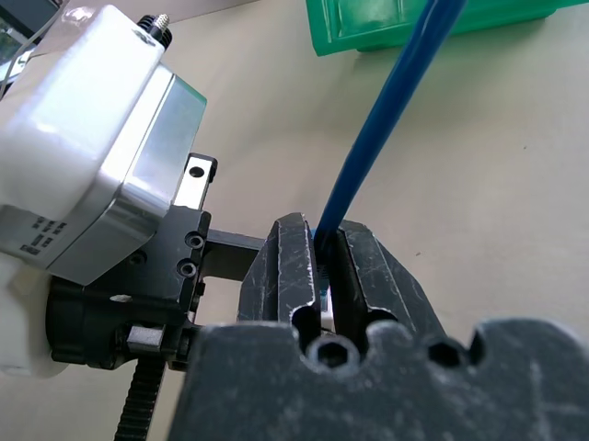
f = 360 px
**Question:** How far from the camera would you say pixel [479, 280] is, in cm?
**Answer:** 14.8 centimeters

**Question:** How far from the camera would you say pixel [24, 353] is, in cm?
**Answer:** 9.1 centimeters

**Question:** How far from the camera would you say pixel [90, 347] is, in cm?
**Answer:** 10.1 centimeters

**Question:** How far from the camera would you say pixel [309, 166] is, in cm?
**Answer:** 22.2 centimeters

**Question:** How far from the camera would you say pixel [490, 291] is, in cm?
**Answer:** 14.5 centimeters

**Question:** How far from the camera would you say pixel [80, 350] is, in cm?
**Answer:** 10.0 centimeters

